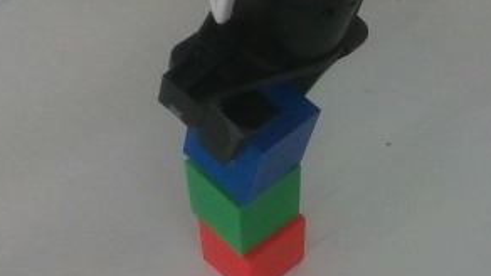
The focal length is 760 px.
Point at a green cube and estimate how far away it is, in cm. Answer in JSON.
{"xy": [244, 224], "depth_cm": 45.8}
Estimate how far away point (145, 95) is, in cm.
64.8
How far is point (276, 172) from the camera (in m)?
0.44
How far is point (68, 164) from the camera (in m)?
0.60
